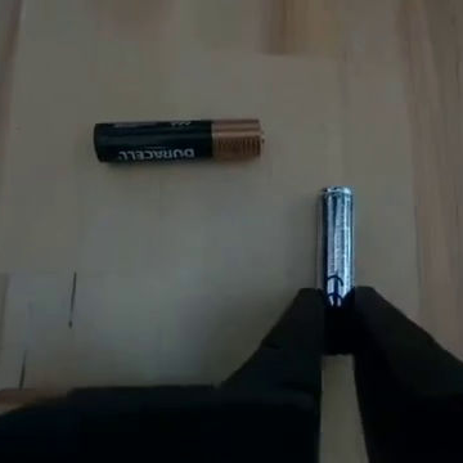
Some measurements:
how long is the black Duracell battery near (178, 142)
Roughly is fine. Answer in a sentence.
Measured along its longest side, the black Duracell battery near (178, 142) is about 4 cm.
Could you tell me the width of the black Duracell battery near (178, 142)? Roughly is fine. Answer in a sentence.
From the image, the width of the black Duracell battery near (178, 142) is estimated at 1 cm.
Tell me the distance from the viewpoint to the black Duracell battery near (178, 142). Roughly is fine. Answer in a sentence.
The photo places the black Duracell battery near (178, 142) at a depth of 11 cm.
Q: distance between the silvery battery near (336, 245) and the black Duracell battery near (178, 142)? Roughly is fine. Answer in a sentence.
The straight-line distance between the silvery battery near (336, 245) and the black Duracell battery near (178, 142) is 5 cm.
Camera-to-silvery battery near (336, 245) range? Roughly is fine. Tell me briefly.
The silvery battery near (336, 245) sits 11 cm from the camera.
